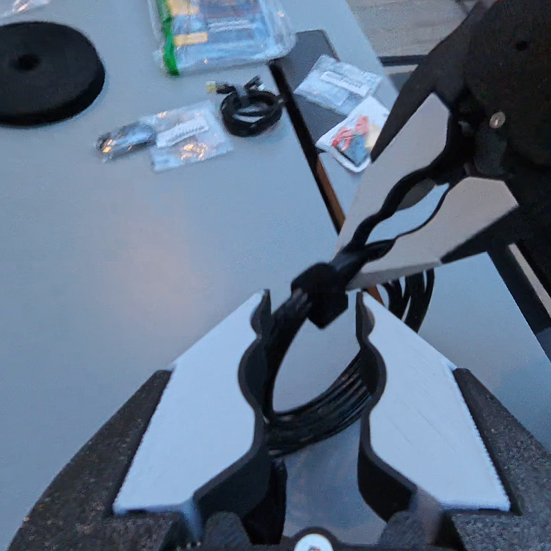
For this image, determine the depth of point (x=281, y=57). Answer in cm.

62.2

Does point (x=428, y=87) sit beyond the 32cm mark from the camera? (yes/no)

no

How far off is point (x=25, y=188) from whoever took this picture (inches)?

20.0

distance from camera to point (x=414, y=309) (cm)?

26.1

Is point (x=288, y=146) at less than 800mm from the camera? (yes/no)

yes

